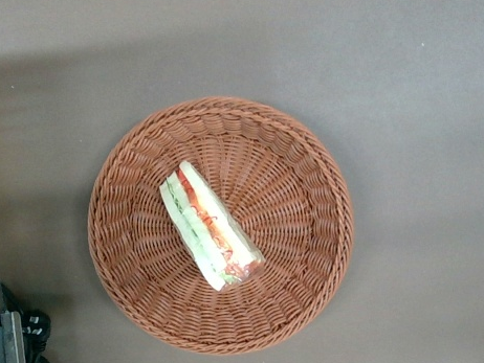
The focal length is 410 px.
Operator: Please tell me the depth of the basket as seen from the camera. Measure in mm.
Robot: 477 millimeters.
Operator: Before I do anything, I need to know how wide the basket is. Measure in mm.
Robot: 291 millimeters.
